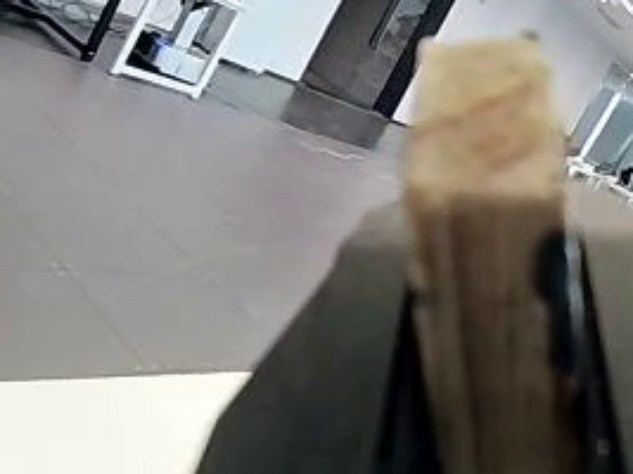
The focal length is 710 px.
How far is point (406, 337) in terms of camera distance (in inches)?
2.68

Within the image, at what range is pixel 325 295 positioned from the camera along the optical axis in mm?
76

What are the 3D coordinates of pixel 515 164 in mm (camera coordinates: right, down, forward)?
(18, -7, 64)

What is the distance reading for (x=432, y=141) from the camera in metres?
0.070

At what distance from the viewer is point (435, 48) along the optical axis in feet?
0.286

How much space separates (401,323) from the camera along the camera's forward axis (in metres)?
0.068

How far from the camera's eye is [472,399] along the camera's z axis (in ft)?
0.230

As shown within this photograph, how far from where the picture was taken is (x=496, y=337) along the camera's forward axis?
0.221ft

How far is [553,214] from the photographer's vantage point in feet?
0.205

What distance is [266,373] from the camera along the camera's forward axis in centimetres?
7.2
